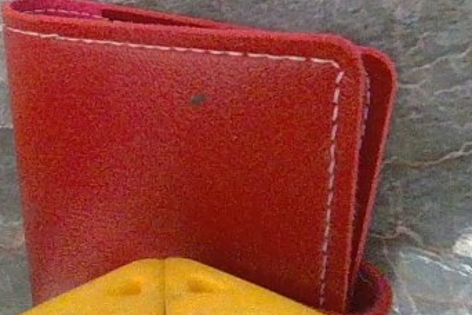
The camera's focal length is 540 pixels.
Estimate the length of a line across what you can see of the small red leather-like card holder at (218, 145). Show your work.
Real size ≈ 7.1 cm
Opposite edges: (17, 147), (376, 179)
Size in pixels = √((376 - 17)² + (179 - 147)²) = 360 px
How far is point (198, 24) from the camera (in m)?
0.10
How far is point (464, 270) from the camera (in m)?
0.10
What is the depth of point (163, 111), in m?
0.10
